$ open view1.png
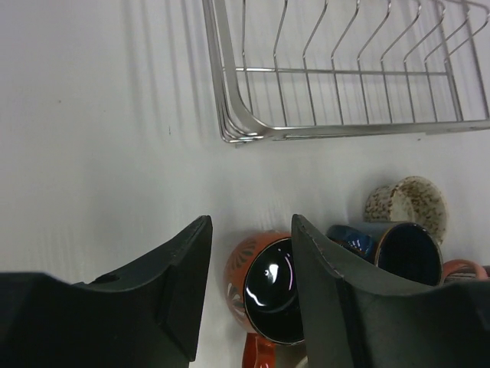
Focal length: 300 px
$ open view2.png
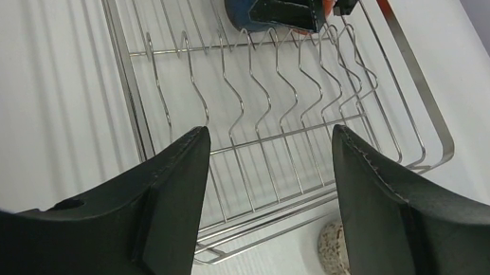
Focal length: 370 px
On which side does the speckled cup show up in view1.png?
right
